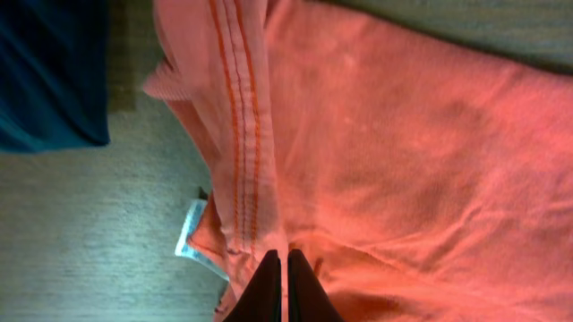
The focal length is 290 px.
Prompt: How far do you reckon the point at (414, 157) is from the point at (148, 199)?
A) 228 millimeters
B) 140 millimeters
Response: B

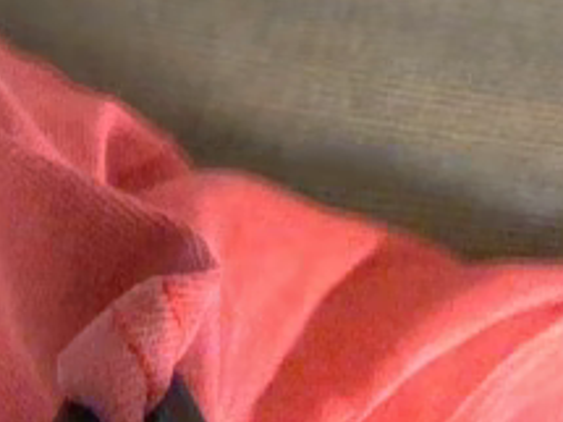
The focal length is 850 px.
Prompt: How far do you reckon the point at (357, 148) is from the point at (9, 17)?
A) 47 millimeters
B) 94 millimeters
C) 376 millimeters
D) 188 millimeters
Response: B

